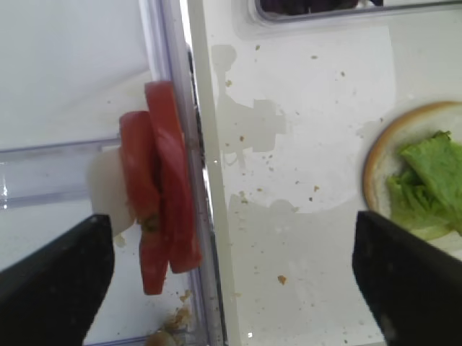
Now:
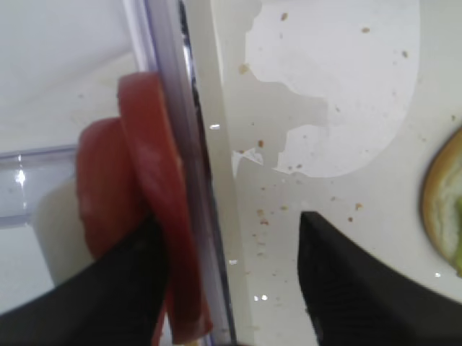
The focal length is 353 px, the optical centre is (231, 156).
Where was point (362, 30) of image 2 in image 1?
[312, 57]
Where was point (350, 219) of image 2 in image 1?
[310, 199]
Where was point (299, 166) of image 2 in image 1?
[271, 156]
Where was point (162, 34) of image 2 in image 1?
[171, 57]
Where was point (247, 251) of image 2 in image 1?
[232, 225]
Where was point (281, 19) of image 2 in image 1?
[256, 49]
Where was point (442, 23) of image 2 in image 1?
[367, 53]
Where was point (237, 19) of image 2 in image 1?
[224, 48]
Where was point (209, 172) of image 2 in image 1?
[203, 160]
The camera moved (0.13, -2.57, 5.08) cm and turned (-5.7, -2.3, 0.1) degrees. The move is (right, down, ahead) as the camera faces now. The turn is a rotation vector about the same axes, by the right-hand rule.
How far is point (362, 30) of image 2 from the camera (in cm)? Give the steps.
Match in image 1: (312, 57)
Lens distortion: small
Without the rotation = (312, 57) rotated by (5.7, 2.3, -0.1) degrees = (330, 16)
Parallax in x = 330 - 362 = -32 px
Pixels from centre = 330 - 231 = 99 px
Depth = (focal length * move right - pixels from centre * move ahead) / parallax = (353 * 0.13 - 99 * 5.08) / (-32) = (45.89 - 502.92) / (-32) = -457.03 / (-32) = 14.3 cm
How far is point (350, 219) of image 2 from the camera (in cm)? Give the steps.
Match in image 1: (310, 199)
Lens distortion: small
Without the rotation = (310, 199) rotated by (5.7, 2.3, -0.1) degrees = (324, 164)
Parallax in y = 164 - 219 = -55 px
Pixels from centre = 164 - 156 = 8 px
Depth = (focal length * move down - pixels from centre * move ahead) / parallax = (353 * (-2.57) - 8 * 5.08) / (-55) = (-907.21 - 40.64) / (-55) = -947.85 / (-55) = 17.2 cm
